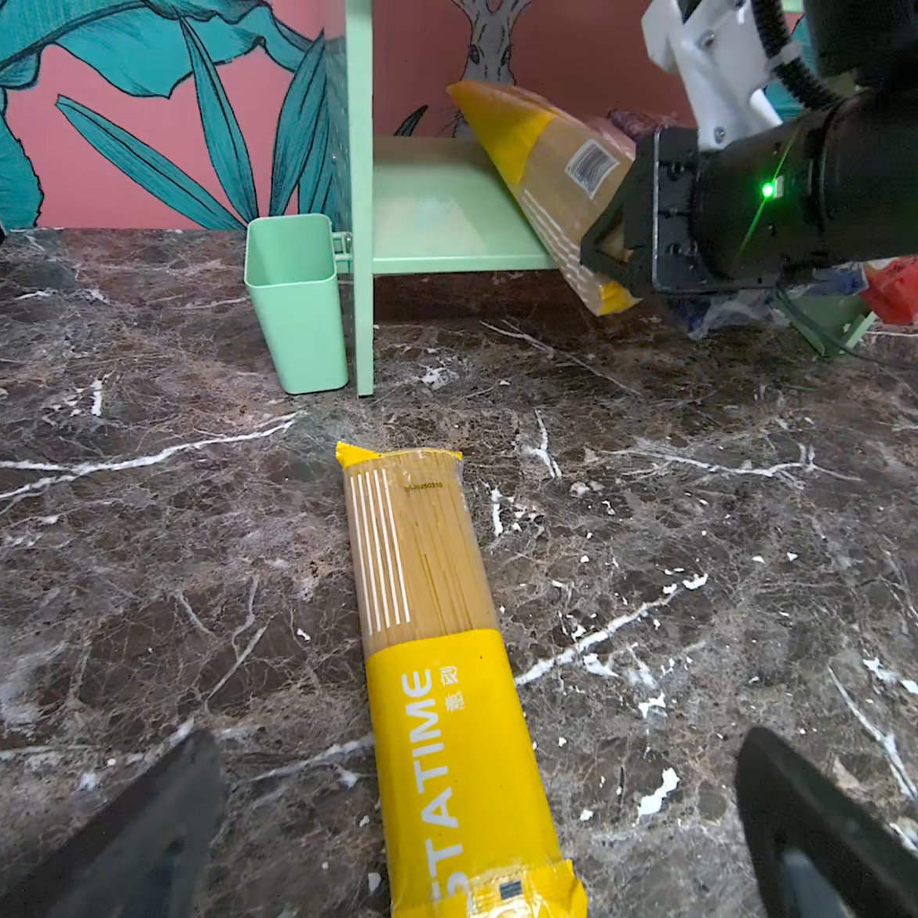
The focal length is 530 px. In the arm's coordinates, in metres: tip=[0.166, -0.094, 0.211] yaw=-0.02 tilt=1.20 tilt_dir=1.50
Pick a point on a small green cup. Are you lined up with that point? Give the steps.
Small green cup: at (297, 300)
Where the gripper would land if lowered straight down: (412, 881)
Error right in the picture ≈ -0.104 m
Error up in the picture ≈ 0.296 m
Picture right, in the arm's axes = (cos(yaw), sin(yaw)) = (cos(-0.02), sin(-0.02)) = (1.000, -0.020)
Picture up, in the arm's axes = (-sin(yaw), cos(yaw)) = (0.020, 1.000)
Move = error right × picture right + error up × picture up = -0.104 × (1.000, -0.020) + 0.296 × (0.020, 1.000) = (-0.098, 0.298) m
Target = tip + move = (0.166, -0.094) + (-0.098, 0.298) = (0.068, 0.204) m
Distance to move = √((-0.098)² + 0.298²) = 0.314 m
Lined up (within 0.02 m)? 0.314 ≥ 0.02, so no
